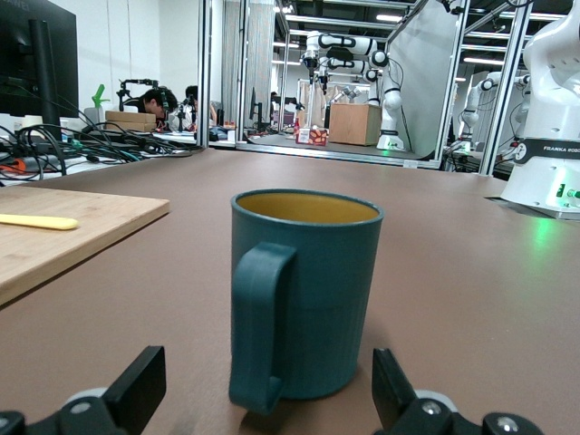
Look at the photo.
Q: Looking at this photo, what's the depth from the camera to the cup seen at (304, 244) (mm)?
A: 151
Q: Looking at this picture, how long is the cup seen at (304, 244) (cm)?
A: 11.9
